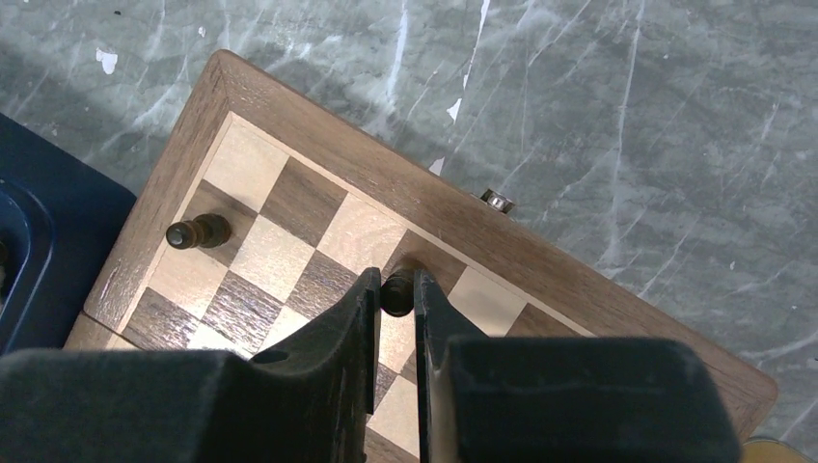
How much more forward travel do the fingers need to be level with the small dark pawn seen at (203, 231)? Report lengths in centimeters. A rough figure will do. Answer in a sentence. The axial distance from the jaws to the small dark pawn seen at (203, 231) is 3 cm.
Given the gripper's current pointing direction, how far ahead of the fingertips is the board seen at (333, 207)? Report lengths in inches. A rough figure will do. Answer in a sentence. Counting only the direction the gripper points, the board seen at (333, 207) is ahead of the jaw tips by 2 in.
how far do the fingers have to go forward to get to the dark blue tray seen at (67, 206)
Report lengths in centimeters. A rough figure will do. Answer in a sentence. Projected onto the approach axis, the distance from the fingertips to the dark blue tray seen at (67, 206) comes to 4 cm.
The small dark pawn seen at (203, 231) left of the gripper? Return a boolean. true
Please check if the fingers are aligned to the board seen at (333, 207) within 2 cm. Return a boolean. false
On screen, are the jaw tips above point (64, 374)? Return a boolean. True.
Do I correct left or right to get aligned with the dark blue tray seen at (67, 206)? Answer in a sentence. Measured against the claw, the dark blue tray seen at (67, 206) lies left.
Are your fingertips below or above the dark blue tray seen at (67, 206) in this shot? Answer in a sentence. The fingertips appear below the dark blue tray seen at (67, 206) in the shot.
